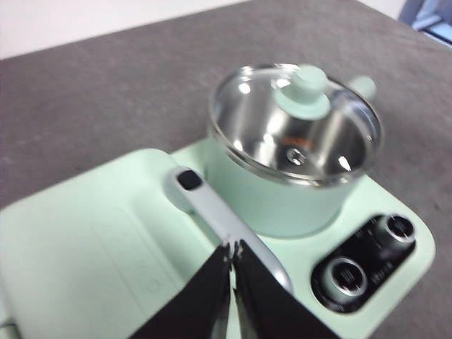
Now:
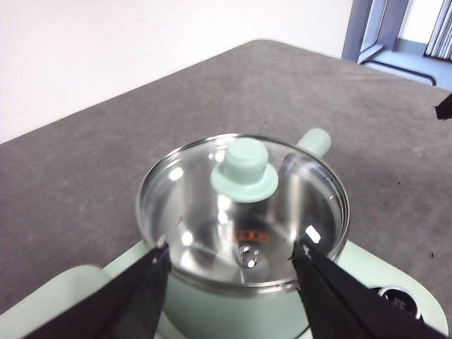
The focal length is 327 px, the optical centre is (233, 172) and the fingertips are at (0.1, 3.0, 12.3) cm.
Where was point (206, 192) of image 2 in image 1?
[261, 114]
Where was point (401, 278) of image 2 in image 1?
[407, 212]
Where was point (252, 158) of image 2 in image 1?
[315, 82]
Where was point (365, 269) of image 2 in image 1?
[378, 200]
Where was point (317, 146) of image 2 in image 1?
[364, 90]
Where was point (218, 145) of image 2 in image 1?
[282, 72]
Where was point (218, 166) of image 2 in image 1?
[281, 88]
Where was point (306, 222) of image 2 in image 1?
[337, 153]
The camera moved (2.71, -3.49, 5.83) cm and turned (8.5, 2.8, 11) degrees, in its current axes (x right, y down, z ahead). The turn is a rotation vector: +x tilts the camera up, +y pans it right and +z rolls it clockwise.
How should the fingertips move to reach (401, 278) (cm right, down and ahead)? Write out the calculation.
Match in image 1: (407, 212)
Lens distortion: small
Without the rotation = (407, 212) rotated by (-8.5, -2.8, -11) degrees = (400, 228)
Disparity in y = 228 - 278 = -50 px
Pixels from centre = 228 - 172 = 56 px
Depth = (focal length * move down - pixels from centre * move ahead) / disparity = (327 * (-3.49) - 56 * 5.83) / (-50) = (-1141.23 - 326.48) / (-50) = -1467.71 / (-50) = 29.4 cm
Right of the camera: about 15.0 cm
Down from the camera: about 9.4 cm
From the fingertips = (right, down, depth) - fingertips = (15.0, 9.4, 29.4) - (0.1, 3.0, 12.3) = (14.9, 6.4, 17.1) cm
Between the fingers? no
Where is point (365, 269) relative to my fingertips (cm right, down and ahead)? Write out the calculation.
Match in image 1: (378, 200)
Lens distortion: small
Without the rotation = (378, 200) rotated by (-8.5, -2.8, -11) degrees = (369, 222)
Disparity in y = 222 - 269 = -47 px
Pixels from centre = 222 - 172 = 50 px
Depth = (focal length * move down - pixels from centre * move ahead) / disparity = (327 * (-3.49) - 50 * 5.83) / (-47) = (-1141.23 - 291.5) / (-47) = -1432.73 / (-47) = 30.5 cm
Right of the camera = (x - centre x) * depth / focal length = (365 - 233) * 30.5 / 327 = 12.3 cm
Down from the camera = (y - centre y) * depth / focal length = (269 - 172) * 30.5 / 327 = 9.0 cm
From the fingertips = (right, down, depth) - fingertips = (12.3, 9.0, 30.5) - (0.1, 3.0, 12.3) = (12.2, 6.0, 18.2) cm
Between the fingers? no
